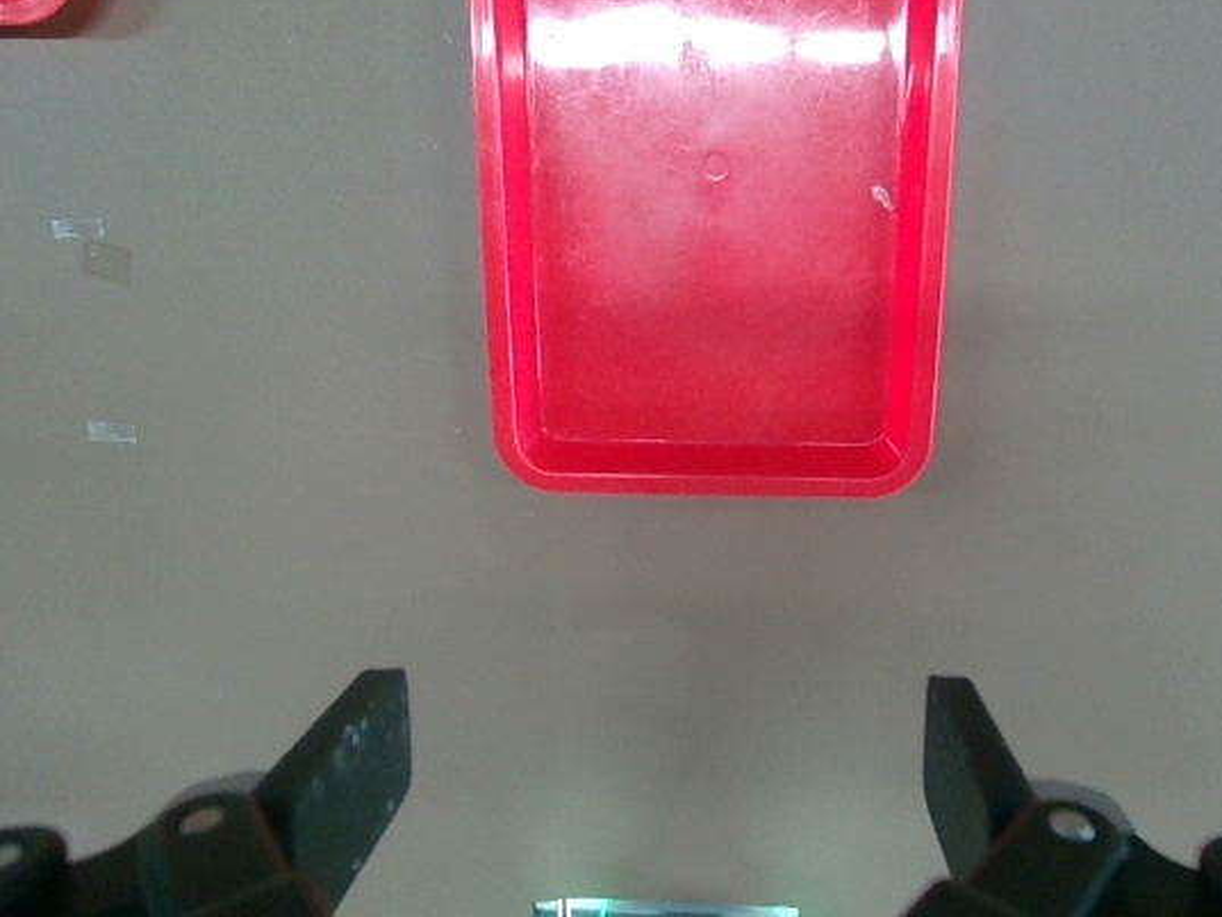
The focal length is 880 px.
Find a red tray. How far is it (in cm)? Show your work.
Pixel: (715, 80)
Edge pixels: (481, 197), (947, 197)
Span in the image = 947 - 481 = 466 px
Real span ≈ 26.5 cm
Distance from the camera = focal length * real span / span in the image = 880 * 26.5 / 466 = 50.0 cm
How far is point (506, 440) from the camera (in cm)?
53.8
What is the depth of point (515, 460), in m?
0.539
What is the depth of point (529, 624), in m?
0.598
